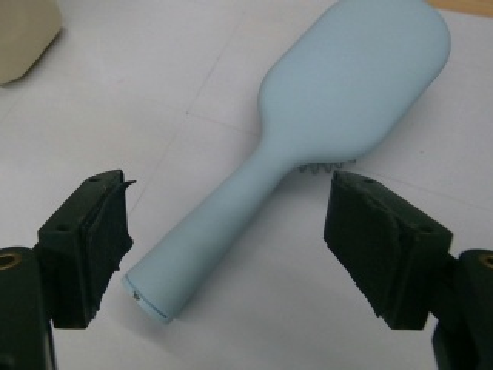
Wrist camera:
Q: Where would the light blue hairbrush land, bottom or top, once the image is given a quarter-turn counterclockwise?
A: top
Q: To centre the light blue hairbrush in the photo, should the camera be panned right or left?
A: right
